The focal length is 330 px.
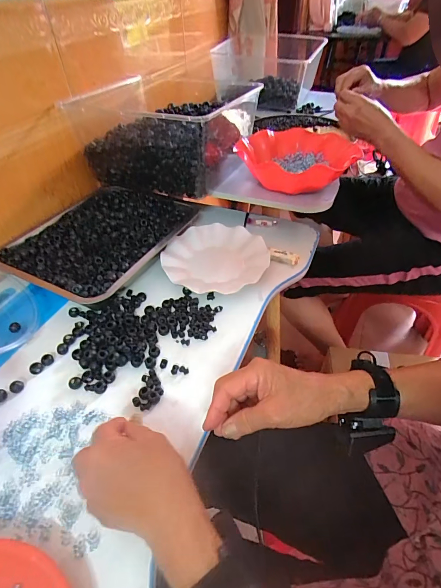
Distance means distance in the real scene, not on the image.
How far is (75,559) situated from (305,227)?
23.68 inches

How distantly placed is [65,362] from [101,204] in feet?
1.152

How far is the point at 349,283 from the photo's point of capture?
80.7 cm

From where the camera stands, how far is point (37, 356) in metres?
0.451

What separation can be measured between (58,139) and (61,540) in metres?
0.628

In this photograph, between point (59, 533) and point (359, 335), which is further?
point (359, 335)

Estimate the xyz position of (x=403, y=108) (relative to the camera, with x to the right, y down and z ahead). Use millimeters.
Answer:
(495, -502, 899)

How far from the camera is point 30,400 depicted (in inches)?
16.13

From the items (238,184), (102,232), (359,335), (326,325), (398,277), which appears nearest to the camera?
(102,232)

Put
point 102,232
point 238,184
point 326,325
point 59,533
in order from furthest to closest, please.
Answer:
point 326,325 > point 238,184 > point 102,232 > point 59,533

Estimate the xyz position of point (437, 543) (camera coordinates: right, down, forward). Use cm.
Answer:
(19.5, 22.4, 29.8)

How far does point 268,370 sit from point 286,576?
287mm

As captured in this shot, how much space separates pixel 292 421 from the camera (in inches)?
12.41

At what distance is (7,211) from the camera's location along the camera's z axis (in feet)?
1.815

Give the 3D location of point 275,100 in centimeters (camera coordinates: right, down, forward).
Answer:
(16.7, -58.9, 101.4)

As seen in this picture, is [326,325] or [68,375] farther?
[326,325]

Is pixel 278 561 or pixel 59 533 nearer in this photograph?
pixel 59 533

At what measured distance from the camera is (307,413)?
31.6 centimetres

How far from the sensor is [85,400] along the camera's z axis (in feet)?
1.338

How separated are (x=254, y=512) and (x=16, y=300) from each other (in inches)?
18.65

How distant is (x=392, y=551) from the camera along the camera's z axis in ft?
1.102

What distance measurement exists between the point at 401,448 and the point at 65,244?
58.5 centimetres

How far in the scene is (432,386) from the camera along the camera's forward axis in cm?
34.8
